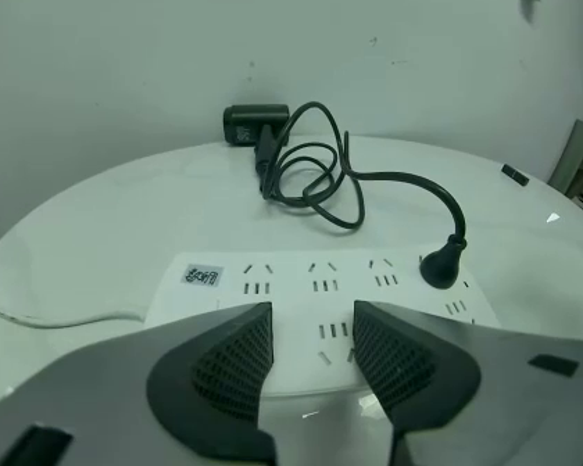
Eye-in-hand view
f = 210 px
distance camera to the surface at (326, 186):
0.26 m
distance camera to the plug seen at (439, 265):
0.11 m
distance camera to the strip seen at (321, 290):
0.12 m
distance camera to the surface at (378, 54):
0.31 m
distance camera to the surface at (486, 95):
0.38 m
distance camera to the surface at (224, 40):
0.27 m
